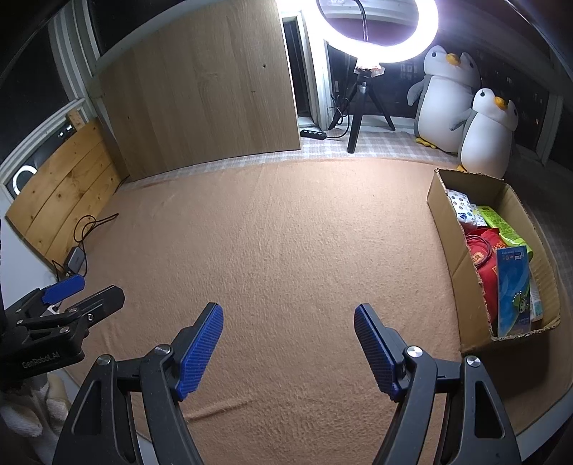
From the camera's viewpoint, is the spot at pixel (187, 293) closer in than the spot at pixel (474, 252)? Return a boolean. false
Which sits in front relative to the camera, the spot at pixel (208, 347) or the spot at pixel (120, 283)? spot at pixel (208, 347)
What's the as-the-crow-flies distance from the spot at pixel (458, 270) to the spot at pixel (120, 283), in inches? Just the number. 20.9
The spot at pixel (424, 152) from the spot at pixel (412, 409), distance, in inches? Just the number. 21.0
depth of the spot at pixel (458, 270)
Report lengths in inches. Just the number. 8.1
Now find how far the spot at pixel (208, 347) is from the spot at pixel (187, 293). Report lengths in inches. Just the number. 9.1
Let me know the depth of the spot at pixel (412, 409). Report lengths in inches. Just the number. 1.7
